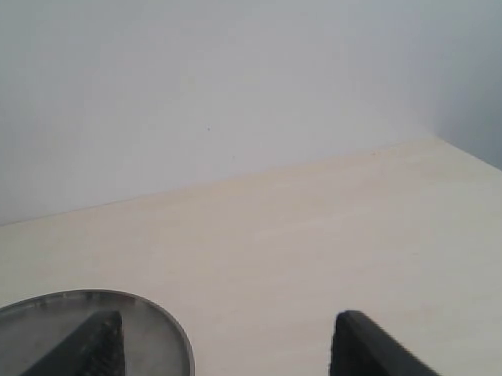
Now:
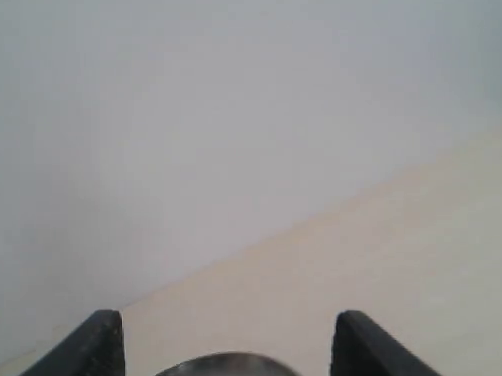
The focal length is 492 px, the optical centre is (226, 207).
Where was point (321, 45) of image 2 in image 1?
[281, 10]
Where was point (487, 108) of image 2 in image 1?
[411, 120]
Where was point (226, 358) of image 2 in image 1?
[109, 296]
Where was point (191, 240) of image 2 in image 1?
[100, 172]
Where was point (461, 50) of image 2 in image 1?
[405, 58]
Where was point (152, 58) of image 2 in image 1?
out of view
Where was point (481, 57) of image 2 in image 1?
[420, 70]
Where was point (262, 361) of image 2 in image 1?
[145, 305]
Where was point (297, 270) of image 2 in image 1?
[201, 227]
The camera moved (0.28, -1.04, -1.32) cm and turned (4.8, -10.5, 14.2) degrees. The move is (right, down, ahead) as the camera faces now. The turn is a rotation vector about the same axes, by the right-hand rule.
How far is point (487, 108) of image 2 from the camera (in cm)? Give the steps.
Match in image 1: (411, 120)
Lens distortion: small
With the camera's turn undone = (411, 120) rotated by (-4.8, 10.5, -14.2) degrees = (493, 99)
Shift in y = 99 − 108 = -9 px, too small to triangulate
Depth by eye ≈ 70.3 cm
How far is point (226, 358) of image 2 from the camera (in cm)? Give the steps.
Match in image 1: (109, 296)
Lens distortion: small
With the camera's turn undone = (109, 296) rotated by (-4.8, 10.5, -14.2) degrees = (229, 352)
Shift in y = 352 − 358 = -6 px, too small to triangulate
Depth by eye ≈ 49.1 cm
